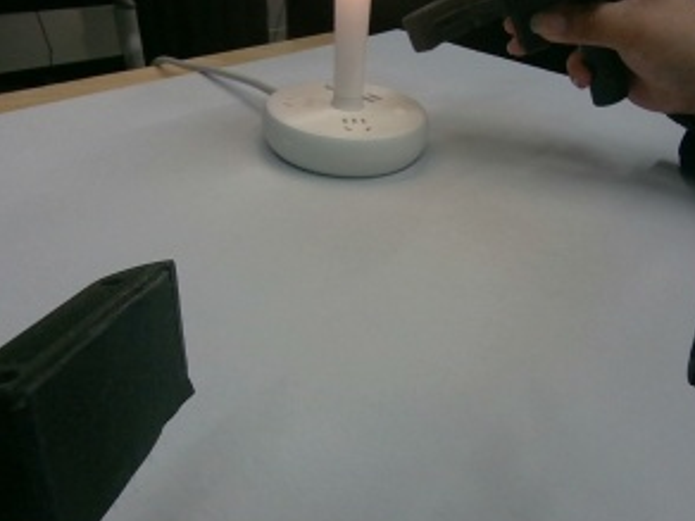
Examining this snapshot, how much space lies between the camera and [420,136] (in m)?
0.359

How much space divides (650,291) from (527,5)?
183mm

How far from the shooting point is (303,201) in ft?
1.057

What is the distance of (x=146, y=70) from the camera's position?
21.94 inches

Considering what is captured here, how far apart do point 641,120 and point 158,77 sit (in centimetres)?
47.8

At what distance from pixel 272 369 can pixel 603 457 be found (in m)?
0.133

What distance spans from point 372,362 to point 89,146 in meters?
0.268

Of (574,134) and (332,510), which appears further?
(574,134)

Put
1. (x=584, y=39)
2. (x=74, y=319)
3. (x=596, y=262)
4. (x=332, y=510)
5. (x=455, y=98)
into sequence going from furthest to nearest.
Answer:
1. (x=455, y=98)
2. (x=584, y=39)
3. (x=596, y=262)
4. (x=332, y=510)
5. (x=74, y=319)

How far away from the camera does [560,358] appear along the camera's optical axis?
0.225m

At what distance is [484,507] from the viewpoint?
16.9cm

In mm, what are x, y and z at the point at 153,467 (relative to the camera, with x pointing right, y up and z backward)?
(-65, -70, -179)

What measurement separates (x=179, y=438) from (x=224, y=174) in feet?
0.650

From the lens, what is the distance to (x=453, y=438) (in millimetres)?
191

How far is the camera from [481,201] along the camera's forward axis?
13.13 inches

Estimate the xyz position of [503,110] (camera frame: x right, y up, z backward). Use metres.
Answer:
(0.145, 0.139, -0.468)

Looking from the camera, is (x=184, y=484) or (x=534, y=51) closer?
(x=184, y=484)

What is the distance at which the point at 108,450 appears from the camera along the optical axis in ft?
0.247

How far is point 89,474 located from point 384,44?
0.632 meters

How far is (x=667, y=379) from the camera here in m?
0.217

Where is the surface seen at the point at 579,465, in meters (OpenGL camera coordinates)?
(0.085, -0.075, -0.183)

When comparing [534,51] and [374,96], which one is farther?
[374,96]

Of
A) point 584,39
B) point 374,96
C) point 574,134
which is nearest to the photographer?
point 584,39
